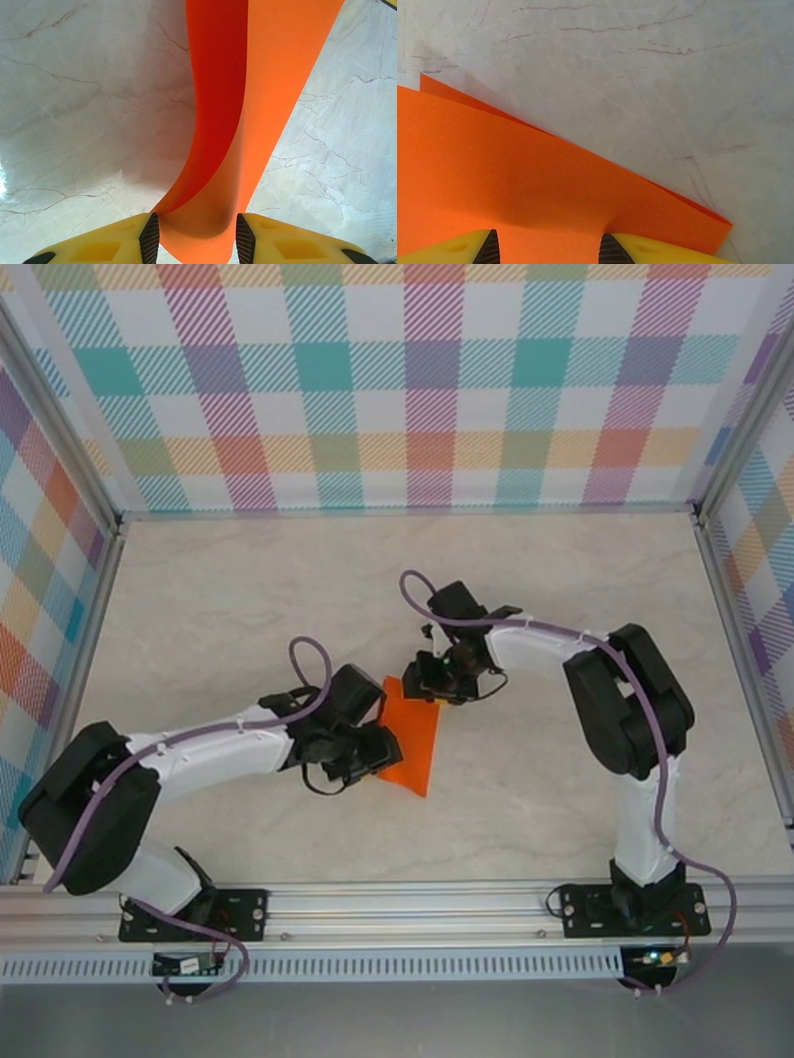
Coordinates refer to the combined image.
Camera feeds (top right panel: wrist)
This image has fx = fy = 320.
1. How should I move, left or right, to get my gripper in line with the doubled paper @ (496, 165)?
left
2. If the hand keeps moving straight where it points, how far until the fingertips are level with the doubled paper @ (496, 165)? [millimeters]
16 millimeters
